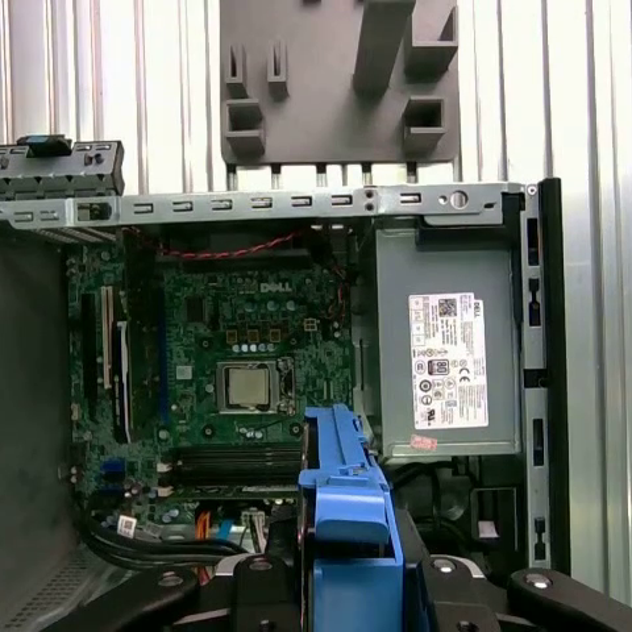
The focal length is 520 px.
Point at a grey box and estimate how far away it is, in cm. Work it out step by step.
Position in the image: (403, 263)
Opposite edges: (445, 250), (452, 454)
Size in pixels = sqrt((452 - 445)^2 + (454 - 250)^2) = 204 px
Actual size: about 11.7 cm
Distance from the camera = focal length * actual size / size in pixels = 520 * 11.7 / 204 = 29.8 cm
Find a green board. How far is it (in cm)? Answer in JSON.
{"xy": [246, 331], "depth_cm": 44.0}
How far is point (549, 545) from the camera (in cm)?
28.8
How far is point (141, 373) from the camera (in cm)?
39.1
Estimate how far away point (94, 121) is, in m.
0.461
